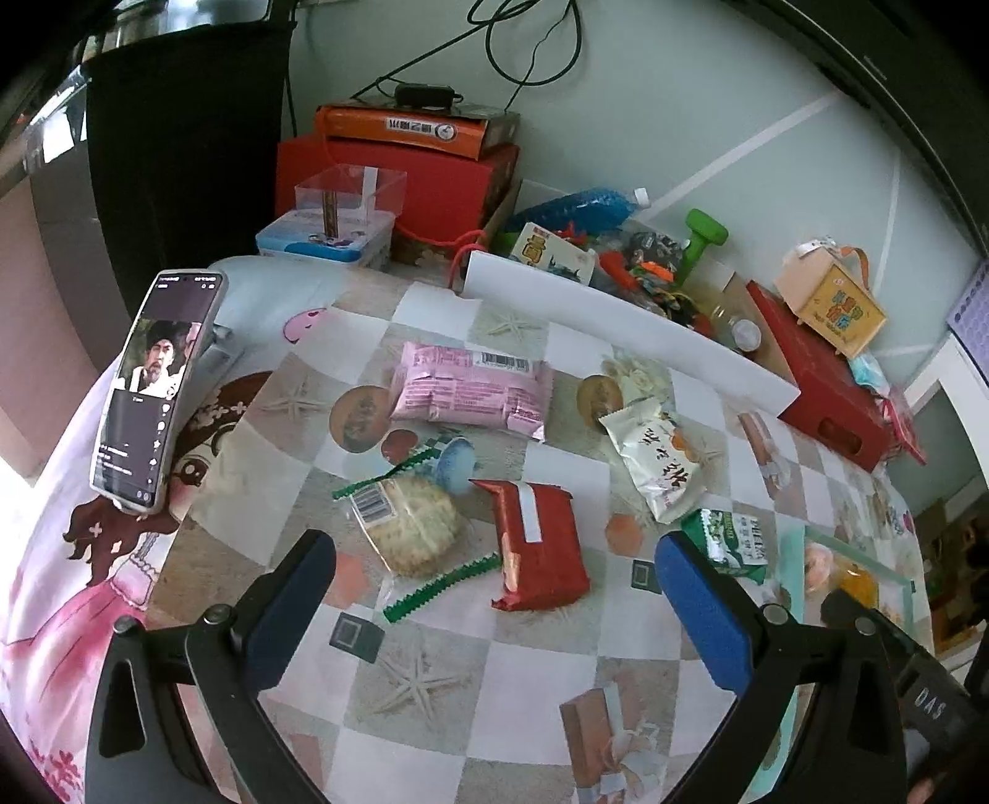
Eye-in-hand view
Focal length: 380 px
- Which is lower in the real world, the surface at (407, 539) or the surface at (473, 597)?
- the surface at (473, 597)
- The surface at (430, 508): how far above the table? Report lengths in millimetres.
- 21 mm
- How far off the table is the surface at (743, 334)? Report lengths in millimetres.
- 23 mm
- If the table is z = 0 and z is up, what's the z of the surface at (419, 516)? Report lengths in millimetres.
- 21 mm
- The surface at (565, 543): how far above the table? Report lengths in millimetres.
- 23 mm
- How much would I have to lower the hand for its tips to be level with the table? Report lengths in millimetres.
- 79 mm
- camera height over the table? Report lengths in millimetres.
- 202 mm
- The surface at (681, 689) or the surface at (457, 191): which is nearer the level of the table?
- the surface at (681, 689)
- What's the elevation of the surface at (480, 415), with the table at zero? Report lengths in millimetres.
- 19 mm
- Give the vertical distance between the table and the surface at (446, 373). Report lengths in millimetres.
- 34 mm
